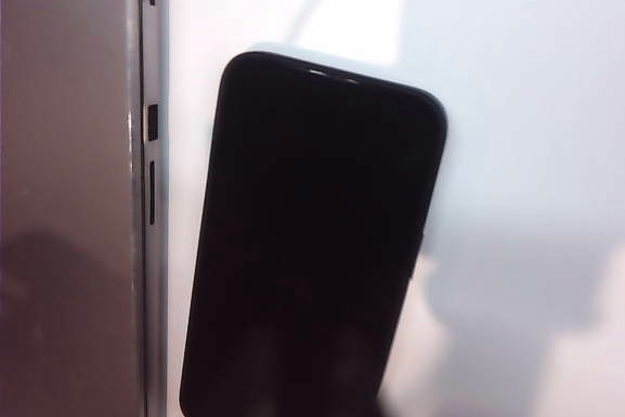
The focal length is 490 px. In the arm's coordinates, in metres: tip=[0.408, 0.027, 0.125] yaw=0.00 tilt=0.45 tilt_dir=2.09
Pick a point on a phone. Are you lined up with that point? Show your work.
Phone: pixel (314, 233)
Going straight down, the gripper lands at: (384, 226)
Gap right in the picture: about -0.026 m
Gap up in the picture: about -0.005 m
Picture right, in the arm's axes = (cos(yaw), sin(yaw)) = (cos(0.00), sin(0.00)) = (1.000, 0.000)
Picture up, in the arm's axes = (-sin(yaw), cos(yaw)) = (0.000, 1.000)
Move = gap right * picture right + gap up * picture up = -0.026 * (1.000, 0.000) + (-0.005) * (0.000, 1.000) = (-0.026, -0.005) m
Target = tip + move = (0.408, 0.027) + (-0.026, -0.005) = (0.382, 0.022) m
Length of the move = sqrt((-0.026)^2 + (-0.005)^2) = 0.026 m
Lined up (within 0.02 m)? 0.026 >= 0.02, so no
